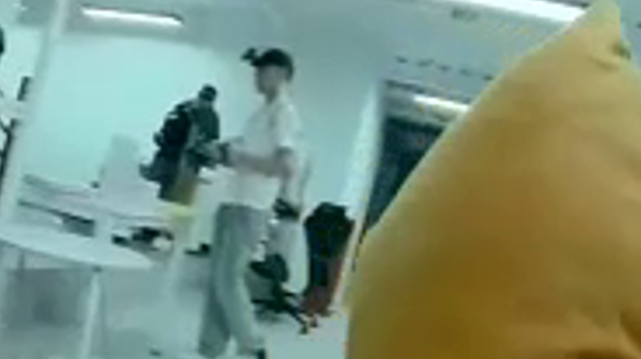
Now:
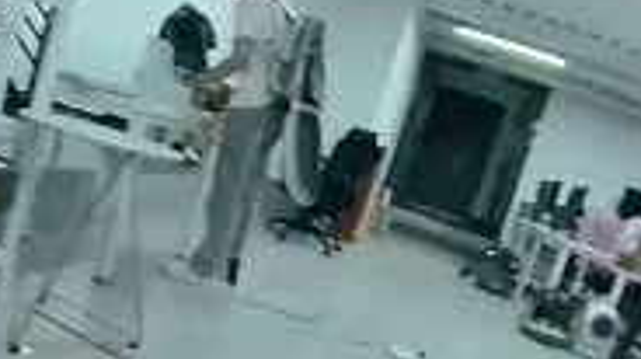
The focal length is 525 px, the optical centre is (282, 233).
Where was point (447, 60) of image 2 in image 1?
[409, 126]
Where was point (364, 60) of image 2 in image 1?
[330, 135]
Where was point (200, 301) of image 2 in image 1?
out of view
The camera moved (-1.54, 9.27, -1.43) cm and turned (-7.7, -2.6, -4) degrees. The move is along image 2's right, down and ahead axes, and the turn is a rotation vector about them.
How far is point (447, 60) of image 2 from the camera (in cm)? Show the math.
In image 1: (409, 126)
Lens distortion: too large to triangulate
Depth ≈ 535.9 cm
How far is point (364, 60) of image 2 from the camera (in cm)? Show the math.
In image 1: (330, 135)
Lens distortion: small
Corrected for the turn = (330, 135) rotated by (7.7, 2.6, 4) degrees = (366, 64)
Parallax in y = 64 − 60 = 4 px, too small to triangulate
Depth ≈ 489.6 cm
